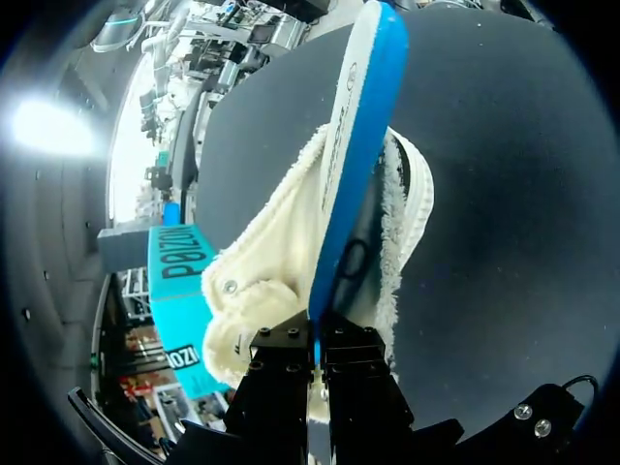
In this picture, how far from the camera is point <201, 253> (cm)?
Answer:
38.8
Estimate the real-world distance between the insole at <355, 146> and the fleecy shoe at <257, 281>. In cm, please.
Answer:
9.0
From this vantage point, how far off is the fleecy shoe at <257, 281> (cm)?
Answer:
11.5
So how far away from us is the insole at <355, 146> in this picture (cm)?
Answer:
6.0
